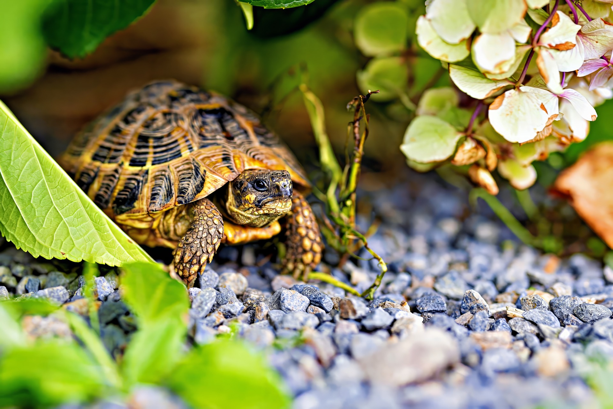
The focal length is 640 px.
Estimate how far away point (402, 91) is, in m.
0.452
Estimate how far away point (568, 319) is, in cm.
32.7
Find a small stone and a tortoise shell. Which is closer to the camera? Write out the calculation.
Small stone: pixel (411, 358), depth ~ 25.1 cm
Tortoise shell: pixel (170, 150), depth ~ 39.0 cm
Compare the depths: 25.1 < 39.0
Closer to the camera: small stone
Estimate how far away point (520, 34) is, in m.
0.312
